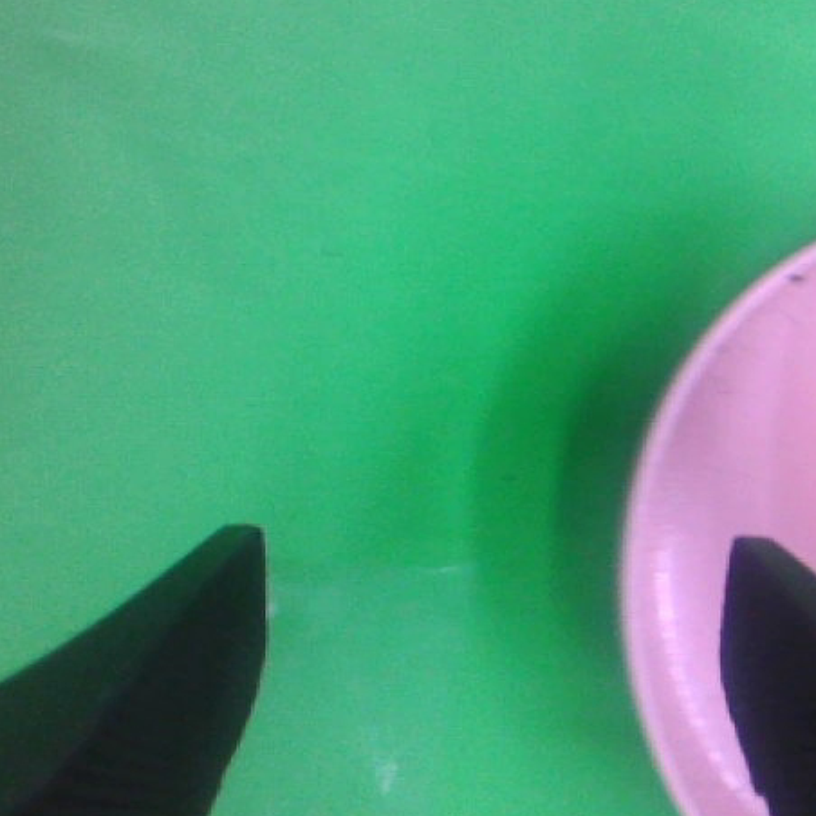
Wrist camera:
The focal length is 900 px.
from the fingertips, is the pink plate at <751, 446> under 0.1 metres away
nope
